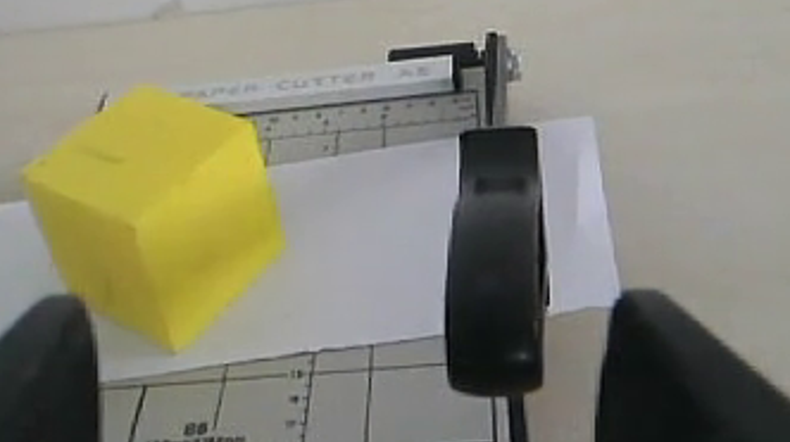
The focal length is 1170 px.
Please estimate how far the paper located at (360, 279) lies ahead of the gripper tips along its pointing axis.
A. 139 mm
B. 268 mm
B. 268 mm
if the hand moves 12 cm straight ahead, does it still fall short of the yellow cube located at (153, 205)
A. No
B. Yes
B. Yes
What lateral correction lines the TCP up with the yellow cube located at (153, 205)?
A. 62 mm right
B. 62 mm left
B. 62 mm left
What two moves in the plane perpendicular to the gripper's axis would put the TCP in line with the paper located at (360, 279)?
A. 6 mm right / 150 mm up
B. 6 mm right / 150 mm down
B. 6 mm right / 150 mm down
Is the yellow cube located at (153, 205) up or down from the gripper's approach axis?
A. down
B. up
A. down
